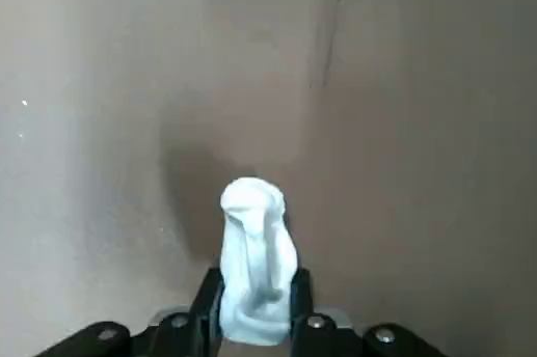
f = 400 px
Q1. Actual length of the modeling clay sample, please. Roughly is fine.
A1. Tip to tip, the modeling clay sample measures about 6 cm.

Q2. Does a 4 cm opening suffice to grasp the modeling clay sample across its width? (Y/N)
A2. Y.

